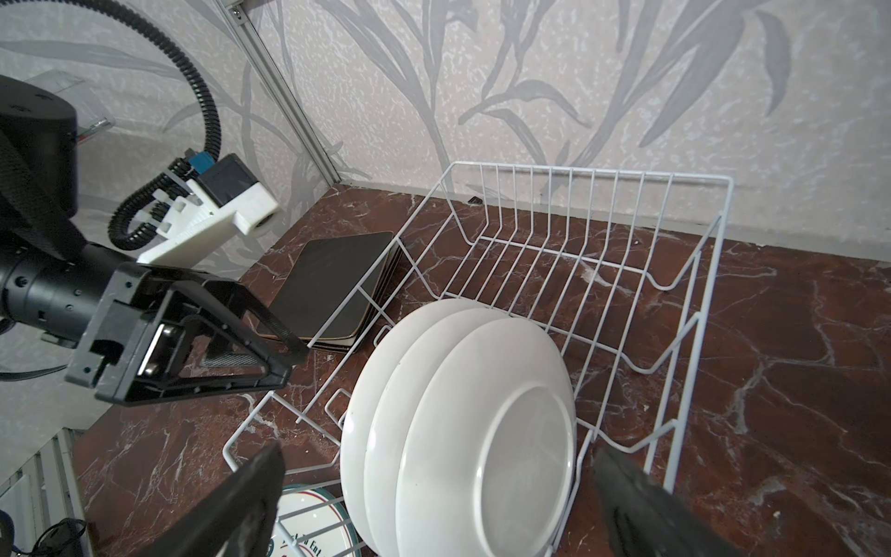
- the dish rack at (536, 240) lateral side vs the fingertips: right
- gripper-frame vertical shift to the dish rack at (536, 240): down by 8.2 centimeters
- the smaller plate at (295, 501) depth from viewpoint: 33.3 centimeters
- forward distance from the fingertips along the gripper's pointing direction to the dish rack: 40.5 centimeters
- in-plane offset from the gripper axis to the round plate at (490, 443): right by 3.7 centimeters, down by 8.5 centimeters
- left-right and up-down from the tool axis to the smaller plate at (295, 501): left by 14.5 centimeters, down by 25.9 centimeters
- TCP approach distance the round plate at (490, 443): 6.9 centimeters
